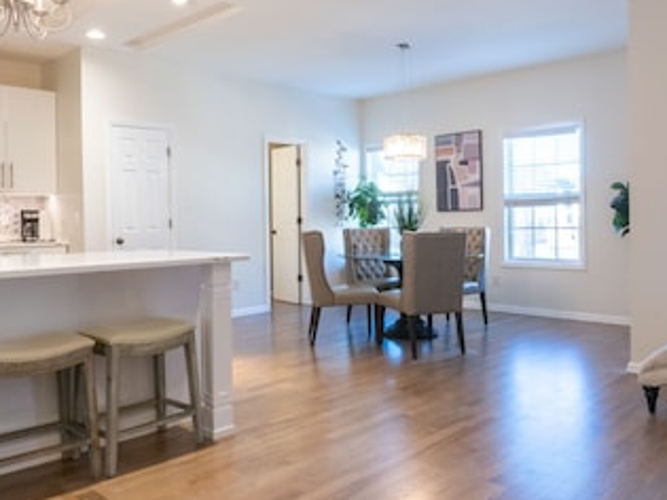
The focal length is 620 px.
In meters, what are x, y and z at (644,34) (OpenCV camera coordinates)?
(2.04, -1.41, 3.98)

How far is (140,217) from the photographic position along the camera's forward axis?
20.0 ft

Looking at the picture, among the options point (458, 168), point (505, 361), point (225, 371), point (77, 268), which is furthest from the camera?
point (458, 168)

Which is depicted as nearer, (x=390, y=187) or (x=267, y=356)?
(x=267, y=356)

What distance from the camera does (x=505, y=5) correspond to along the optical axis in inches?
182

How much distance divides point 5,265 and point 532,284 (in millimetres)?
5456

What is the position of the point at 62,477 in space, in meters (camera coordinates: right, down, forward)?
(-1.16, 0.97, 2.73)

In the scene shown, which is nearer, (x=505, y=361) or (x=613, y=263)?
(x=505, y=361)

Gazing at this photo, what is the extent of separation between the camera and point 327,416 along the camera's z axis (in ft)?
11.3

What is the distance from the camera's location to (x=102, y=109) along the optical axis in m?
5.77

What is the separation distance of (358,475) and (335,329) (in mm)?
3453

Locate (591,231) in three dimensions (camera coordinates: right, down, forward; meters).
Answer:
(2.63, -0.19, 6.26)

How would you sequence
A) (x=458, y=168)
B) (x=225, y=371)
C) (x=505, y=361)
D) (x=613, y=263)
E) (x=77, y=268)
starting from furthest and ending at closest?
(x=458, y=168) > (x=613, y=263) > (x=505, y=361) > (x=225, y=371) > (x=77, y=268)

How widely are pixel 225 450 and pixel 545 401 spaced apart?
186 cm

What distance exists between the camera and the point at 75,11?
187 inches

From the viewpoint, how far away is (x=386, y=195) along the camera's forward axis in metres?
8.05

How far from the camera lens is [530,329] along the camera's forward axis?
588cm

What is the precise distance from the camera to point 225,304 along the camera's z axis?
3265 mm

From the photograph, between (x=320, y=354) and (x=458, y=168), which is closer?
(x=320, y=354)

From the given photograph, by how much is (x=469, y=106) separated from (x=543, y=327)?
8.95 ft

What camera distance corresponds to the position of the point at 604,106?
6086 millimetres

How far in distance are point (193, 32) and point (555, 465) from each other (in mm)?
4382

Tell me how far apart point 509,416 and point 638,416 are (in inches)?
26.9
